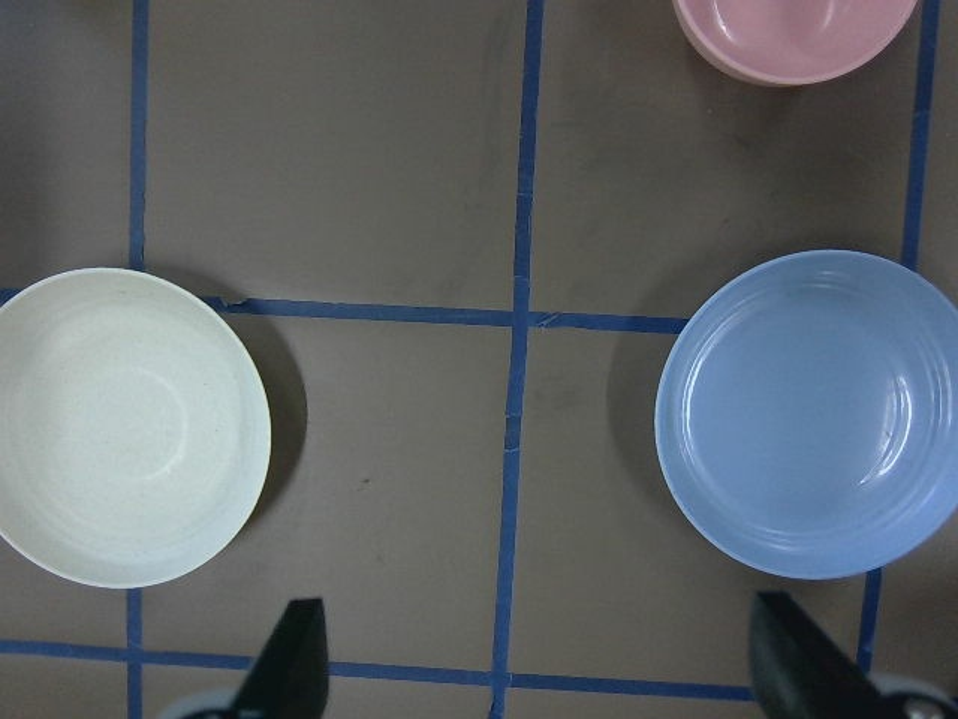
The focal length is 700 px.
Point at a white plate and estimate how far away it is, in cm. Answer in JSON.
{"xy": [127, 427], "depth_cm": 45.0}
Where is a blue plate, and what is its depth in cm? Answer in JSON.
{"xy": [809, 412], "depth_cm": 43.8}
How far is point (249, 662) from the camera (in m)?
0.469
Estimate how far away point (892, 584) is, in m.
0.451
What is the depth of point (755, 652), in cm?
14.5
